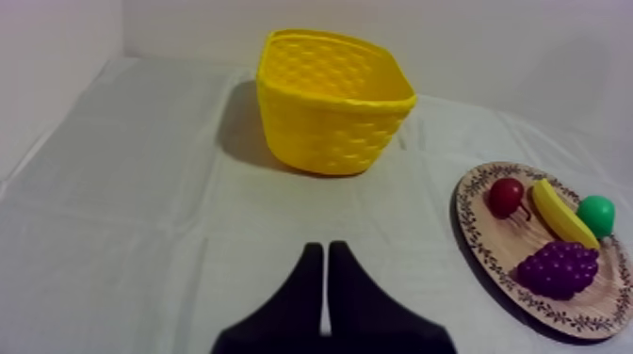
[INFO] the grapes near (558,269) depth (from camera): 33.0 centimetres.
[INFO] the basket near (334,104) measured width: 17.2 centimetres.
[INFO] measured depth of the basket near (334,104): 37.2 centimetres.
